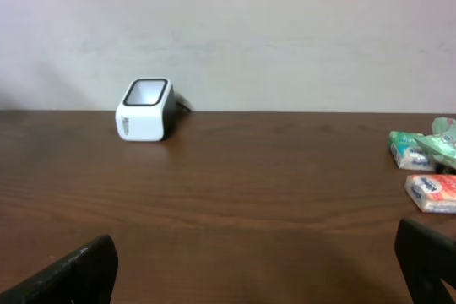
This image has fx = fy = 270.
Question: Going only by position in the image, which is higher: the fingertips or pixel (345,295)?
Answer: the fingertips

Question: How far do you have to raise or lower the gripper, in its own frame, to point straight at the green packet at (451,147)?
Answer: 7.3 centimetres down

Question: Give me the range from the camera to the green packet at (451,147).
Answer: approx. 35.7 centimetres

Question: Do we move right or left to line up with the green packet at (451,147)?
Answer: right

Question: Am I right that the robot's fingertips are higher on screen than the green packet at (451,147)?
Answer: no

